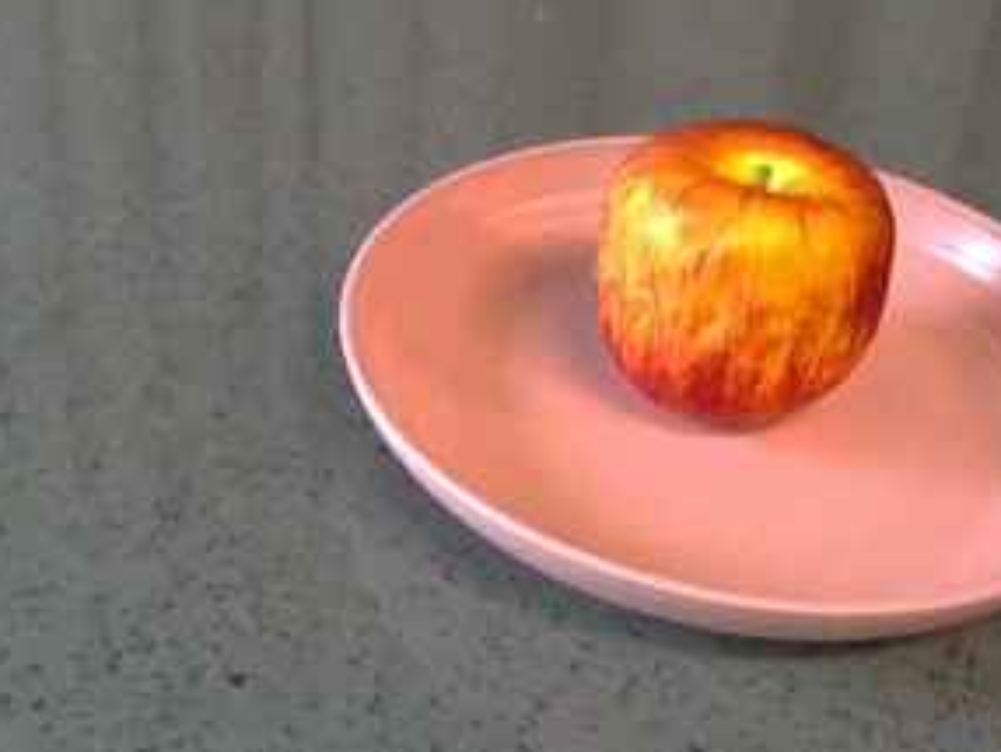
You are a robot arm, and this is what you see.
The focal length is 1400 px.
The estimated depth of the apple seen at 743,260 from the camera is 30.7 cm.
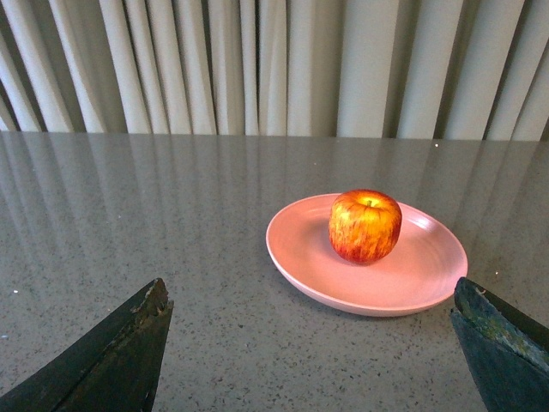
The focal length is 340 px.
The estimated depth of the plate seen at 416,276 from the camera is 32.8 cm.
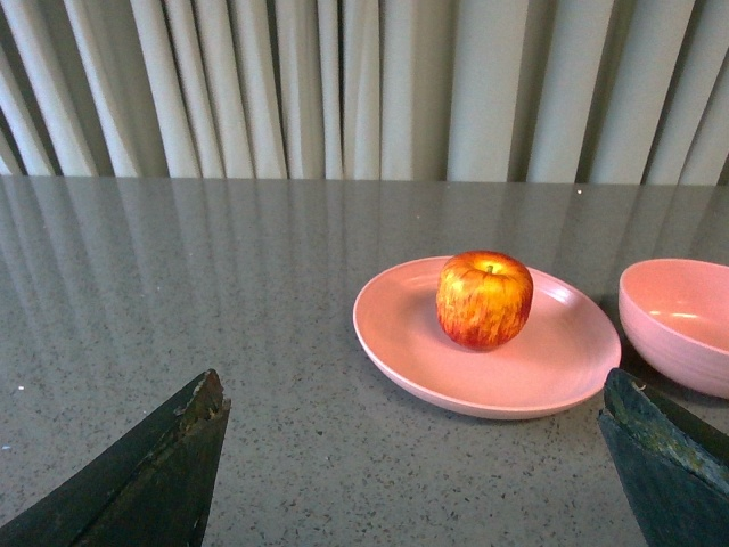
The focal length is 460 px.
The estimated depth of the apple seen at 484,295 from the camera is 30.7 cm.
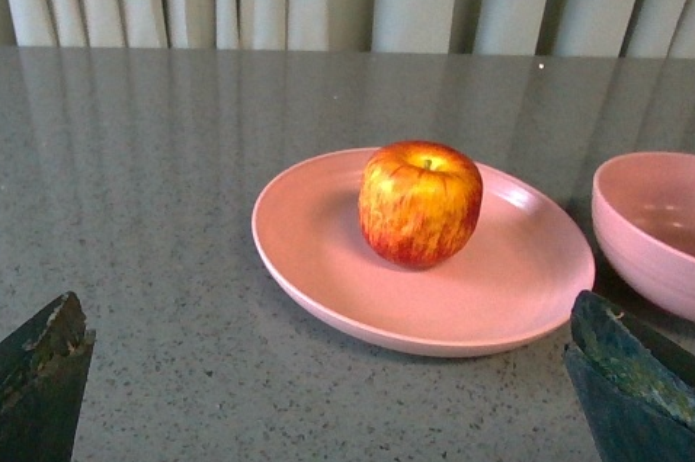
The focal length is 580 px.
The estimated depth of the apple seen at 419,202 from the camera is 30.6 cm.
